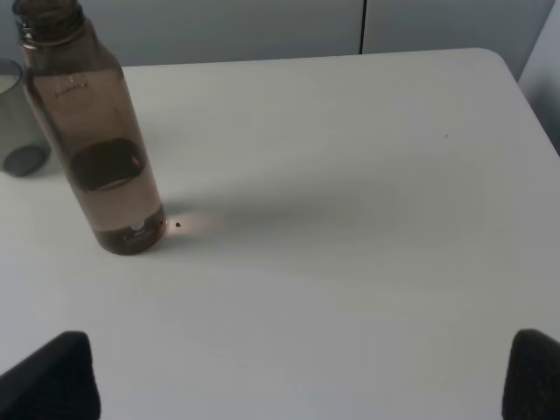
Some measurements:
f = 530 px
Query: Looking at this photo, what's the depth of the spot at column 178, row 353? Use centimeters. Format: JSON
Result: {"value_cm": 40.5}
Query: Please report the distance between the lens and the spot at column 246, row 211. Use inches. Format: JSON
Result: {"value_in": 19.8}
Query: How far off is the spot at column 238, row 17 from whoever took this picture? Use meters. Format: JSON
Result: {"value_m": 0.749}
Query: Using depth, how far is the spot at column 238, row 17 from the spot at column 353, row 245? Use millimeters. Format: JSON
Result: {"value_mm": 428}
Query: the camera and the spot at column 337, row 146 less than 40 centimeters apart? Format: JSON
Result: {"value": false}
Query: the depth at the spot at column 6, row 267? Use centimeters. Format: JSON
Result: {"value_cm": 46.8}
